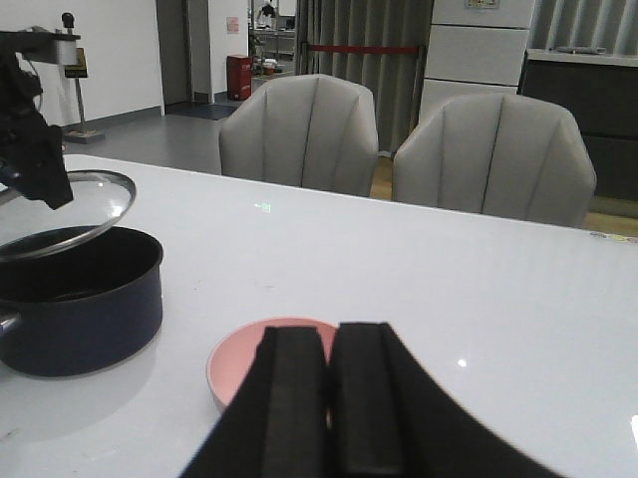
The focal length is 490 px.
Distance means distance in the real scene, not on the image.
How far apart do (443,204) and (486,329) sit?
803 mm

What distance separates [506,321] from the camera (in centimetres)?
59.2

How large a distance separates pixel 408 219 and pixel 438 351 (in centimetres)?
38.0

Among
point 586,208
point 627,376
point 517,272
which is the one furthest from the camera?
point 586,208

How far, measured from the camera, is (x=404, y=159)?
1270mm

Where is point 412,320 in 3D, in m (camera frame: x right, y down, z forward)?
(0.114, 0.110, 0.583)

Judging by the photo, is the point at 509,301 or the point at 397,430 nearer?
the point at 397,430

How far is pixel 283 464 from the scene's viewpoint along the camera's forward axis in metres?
0.069

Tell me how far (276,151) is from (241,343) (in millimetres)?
1108

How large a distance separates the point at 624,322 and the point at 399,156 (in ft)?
2.467

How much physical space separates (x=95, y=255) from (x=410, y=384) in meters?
0.568

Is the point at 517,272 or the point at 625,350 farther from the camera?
the point at 517,272

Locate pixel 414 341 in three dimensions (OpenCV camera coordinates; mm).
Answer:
(109, 126, 546)

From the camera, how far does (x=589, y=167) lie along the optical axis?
3.752 feet

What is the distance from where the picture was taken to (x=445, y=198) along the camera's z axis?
1339mm

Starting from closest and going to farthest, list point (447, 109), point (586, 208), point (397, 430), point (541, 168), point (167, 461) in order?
point (397, 430)
point (167, 461)
point (586, 208)
point (541, 168)
point (447, 109)

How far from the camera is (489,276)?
0.696 m

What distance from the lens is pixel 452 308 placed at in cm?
61.3

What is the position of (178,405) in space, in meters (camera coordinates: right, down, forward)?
(-0.122, 0.159, 0.440)

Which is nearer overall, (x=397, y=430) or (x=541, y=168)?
(x=397, y=430)

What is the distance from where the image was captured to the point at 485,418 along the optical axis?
1.458ft

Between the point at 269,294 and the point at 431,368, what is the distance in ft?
0.724

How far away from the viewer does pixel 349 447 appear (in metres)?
0.073
